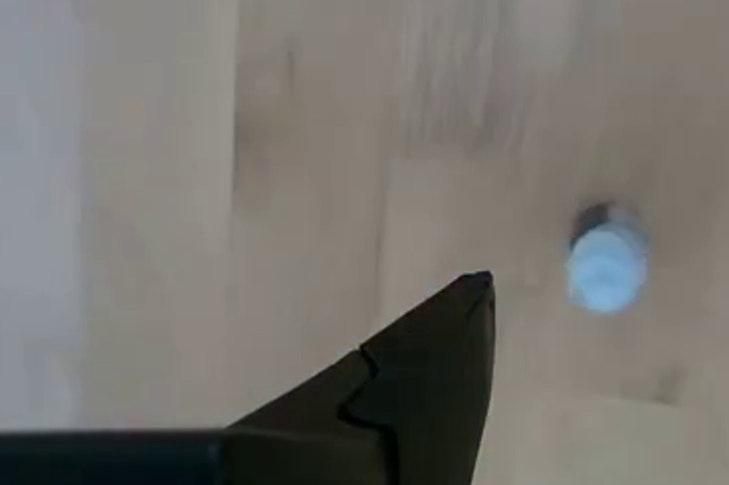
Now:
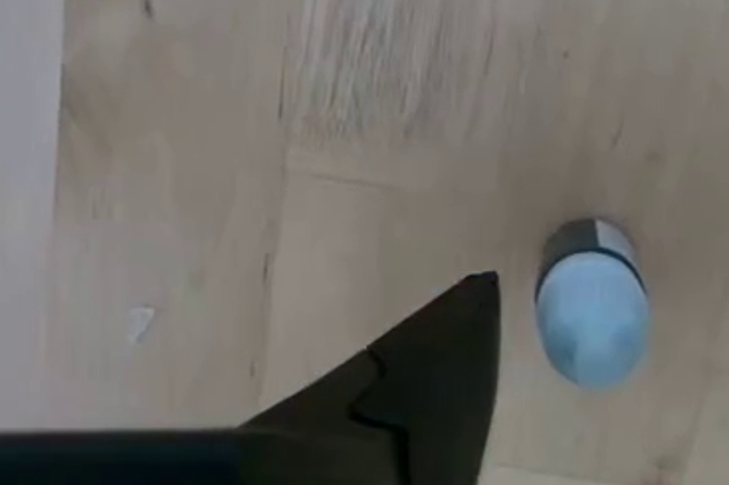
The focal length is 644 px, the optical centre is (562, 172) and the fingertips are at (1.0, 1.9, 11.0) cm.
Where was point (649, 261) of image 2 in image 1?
[649, 232]
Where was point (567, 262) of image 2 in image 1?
[590, 233]
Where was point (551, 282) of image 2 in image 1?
[577, 246]
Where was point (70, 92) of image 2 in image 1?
[239, 130]
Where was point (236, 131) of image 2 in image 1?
[355, 151]
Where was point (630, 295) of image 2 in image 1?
[637, 258]
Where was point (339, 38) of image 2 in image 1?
[425, 84]
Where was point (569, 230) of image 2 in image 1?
[590, 213]
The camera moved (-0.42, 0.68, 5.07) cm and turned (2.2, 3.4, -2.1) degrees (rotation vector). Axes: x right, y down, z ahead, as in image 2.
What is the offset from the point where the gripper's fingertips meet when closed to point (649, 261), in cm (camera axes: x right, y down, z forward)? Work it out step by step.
In image 1: (649, 232)
Lens distortion: small
Without the rotation = (649, 232) rotated by (-2.2, -3.4, 2.1) degrees = (608, 259)
Shift in x = 608 - 649 = -41 px
Pixels from centre = 608 - 562 = 46 px
Depth = (focal length * move right - pixels from centre * move ahead) / shift = (644 * (-0.42) - 46 * 5.07) / (-41) = (-270.48 - 233.22) / (-41) = -503.7 / (-41) = 12.3 cm
Right of the camera = (x - centre x) * depth / focal length = (649 - 562) * 12.3 / 644 = 1.7 cm
Down from the camera = (y - centre y) * depth / focal length = (261 - 172) * 12.3 / 644 = 1.7 cm
From the fingertips = (right, down, depth) - fingertips = (1.7, 1.7, 12.3) - (1.0, 1.9, 11.0) = (0.7, -0.2, 1.3) cm
Between the fingers? maybe
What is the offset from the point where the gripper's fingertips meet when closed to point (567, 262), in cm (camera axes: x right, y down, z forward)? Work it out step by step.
In image 1: (590, 233)
Lens distortion: small
Without the rotation = (590, 233) rotated by (-2.2, -3.4, 2.1) degrees = (549, 258)
Shift in x = 549 - 567 = -18 px
Pixels from centre = 549 - 562 = -13 px
Depth = (focal length * move right - pixels from centre * move ahead) / shift = (644 * (-0.42) - (-13) * 5.07) / (-18) = (-270.48 - (-65.91)) / (-18) = -204.57 / (-18) = 11.4 cm
Right of the camera = (x - centre x) * depth / focal length = (567 - 562) * 11.4 / 644 = 0.1 cm
Down from the camera = (y - centre y) * depth / focal length = (262 - 172) * 11.4 / 644 = 1.6 cm
From the fingertips = (right, down, depth) - fingertips = (0.1, 1.6, 11.4) - (1.0, 1.9, 11.0) = (-0.9, -0.3, 0.4) cm
Between the fingers? yes
